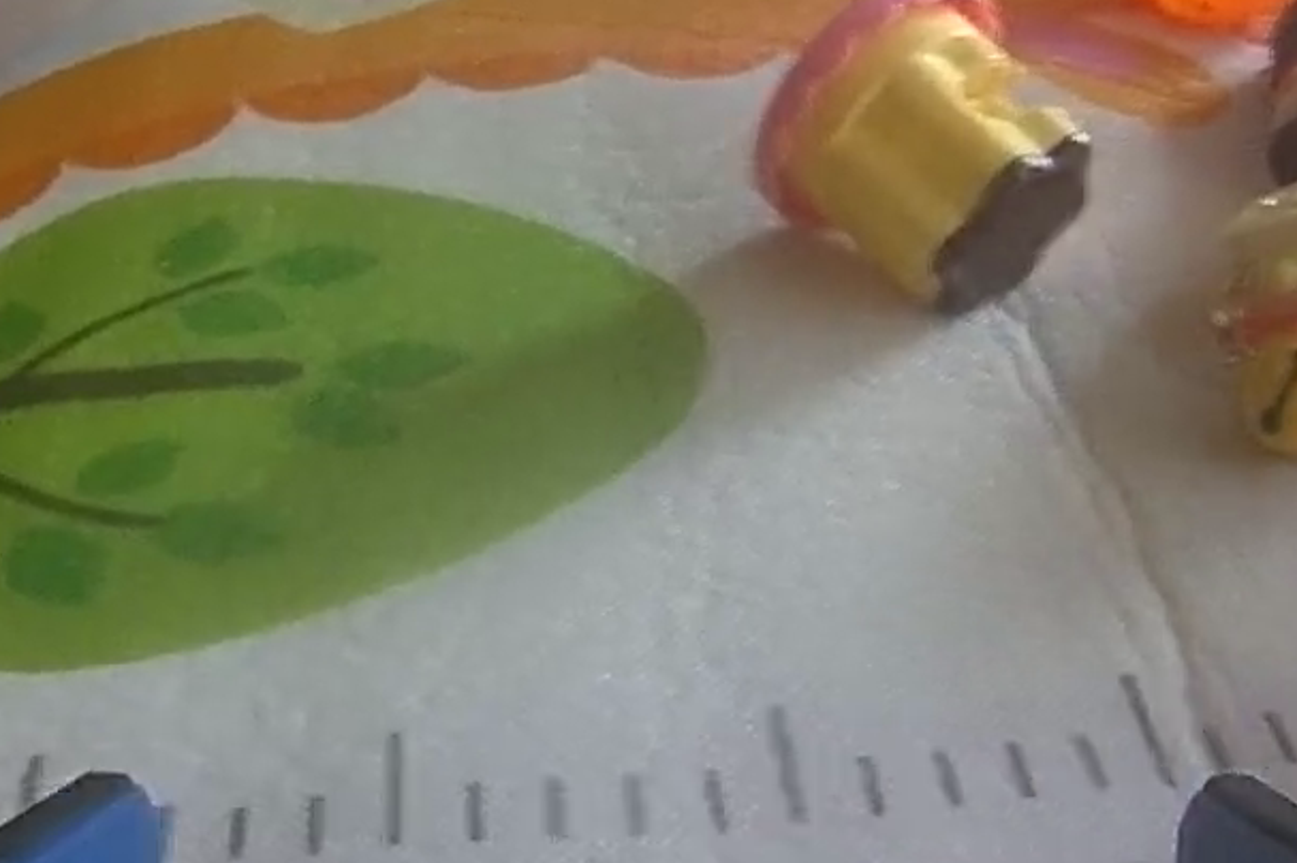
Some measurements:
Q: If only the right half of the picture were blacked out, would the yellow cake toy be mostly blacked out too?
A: yes
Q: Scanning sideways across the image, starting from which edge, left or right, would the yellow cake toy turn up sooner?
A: right
